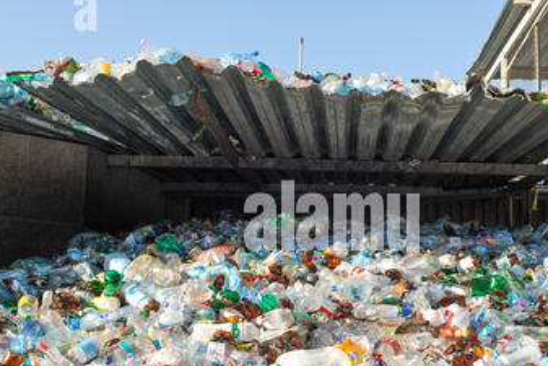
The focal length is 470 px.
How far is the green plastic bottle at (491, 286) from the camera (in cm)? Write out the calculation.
Edge pixels: (468, 288), (507, 281)
Real size ≈ 34.2 cm
Size in pixels = sqrt((507 - 468)^2 + (288 - 281)^2) = 40 px
Distance = focal length * real size / size in pixels = 470 * 34.2 / 40 = 401.9 cm
